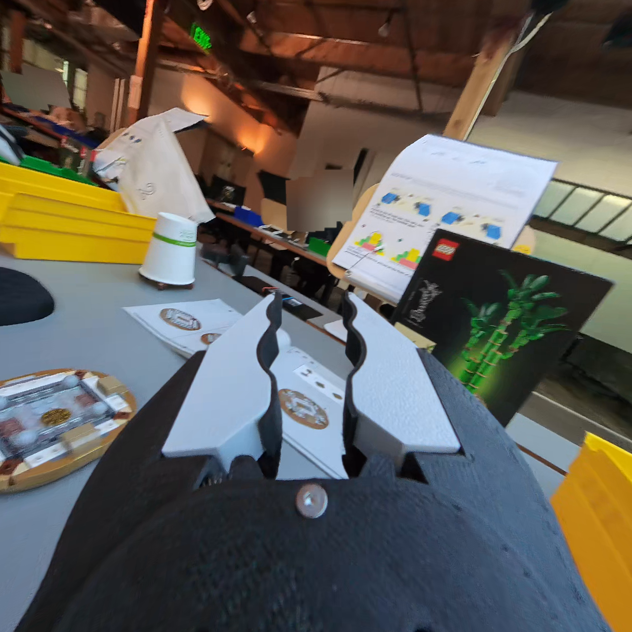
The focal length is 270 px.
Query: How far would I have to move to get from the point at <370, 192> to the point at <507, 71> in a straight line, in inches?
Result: 140.5
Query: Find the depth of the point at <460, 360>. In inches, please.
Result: 13.7
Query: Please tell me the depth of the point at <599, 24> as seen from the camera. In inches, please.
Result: 95.1
